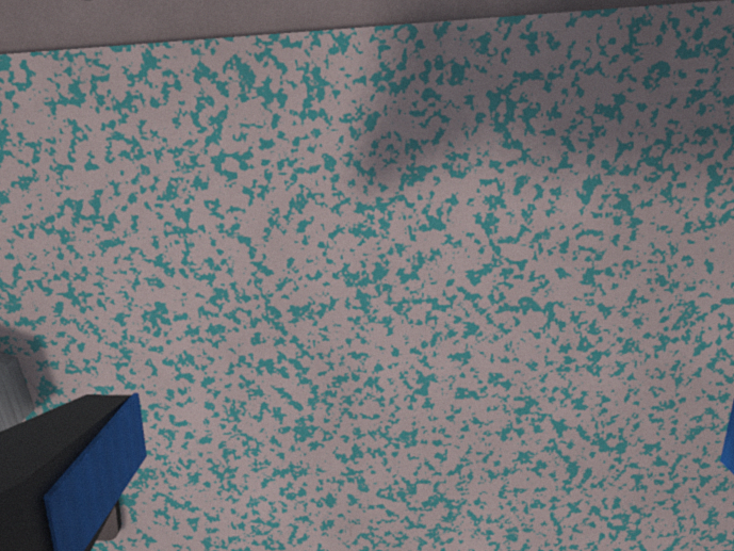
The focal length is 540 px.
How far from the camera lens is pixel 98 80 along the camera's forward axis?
0.460ft

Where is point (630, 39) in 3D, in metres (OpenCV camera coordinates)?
(0.069, -0.061, 0.140)

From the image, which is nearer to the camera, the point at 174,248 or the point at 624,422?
the point at 174,248

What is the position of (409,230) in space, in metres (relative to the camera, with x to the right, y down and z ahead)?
(0.012, -0.013, 0.155)

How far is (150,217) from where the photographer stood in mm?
152

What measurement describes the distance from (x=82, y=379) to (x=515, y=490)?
148mm

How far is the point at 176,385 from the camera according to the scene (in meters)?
0.17

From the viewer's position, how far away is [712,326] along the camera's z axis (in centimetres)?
16.7

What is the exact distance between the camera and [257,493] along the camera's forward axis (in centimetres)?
18.4

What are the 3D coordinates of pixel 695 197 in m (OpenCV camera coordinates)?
(0.094, -0.022, 0.154)

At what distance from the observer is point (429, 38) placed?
0.455 feet

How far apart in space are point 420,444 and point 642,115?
0.394ft

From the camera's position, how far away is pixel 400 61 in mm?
140

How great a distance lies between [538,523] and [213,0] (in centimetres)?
19.6

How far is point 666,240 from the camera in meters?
0.16

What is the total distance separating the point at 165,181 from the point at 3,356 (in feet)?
0.25

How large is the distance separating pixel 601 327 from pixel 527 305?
0.082ft

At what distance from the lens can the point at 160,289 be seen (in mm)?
159

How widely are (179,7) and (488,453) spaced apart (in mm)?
162
